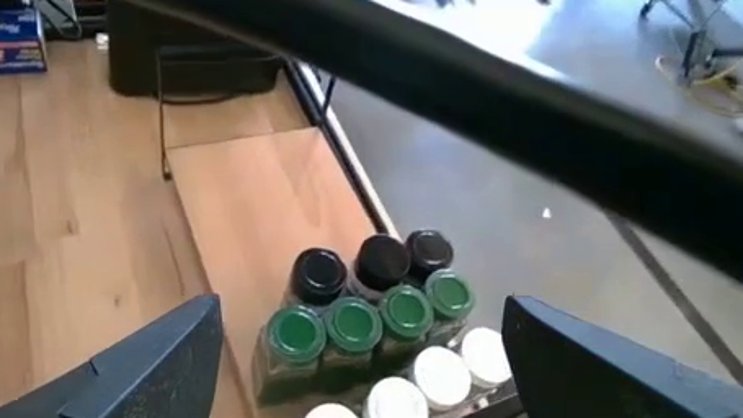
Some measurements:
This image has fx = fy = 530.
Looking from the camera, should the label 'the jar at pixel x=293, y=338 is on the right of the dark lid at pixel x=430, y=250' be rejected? Yes
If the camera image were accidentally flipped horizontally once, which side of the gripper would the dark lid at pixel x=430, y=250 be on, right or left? Left
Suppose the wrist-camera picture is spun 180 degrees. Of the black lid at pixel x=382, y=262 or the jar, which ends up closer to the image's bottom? The black lid
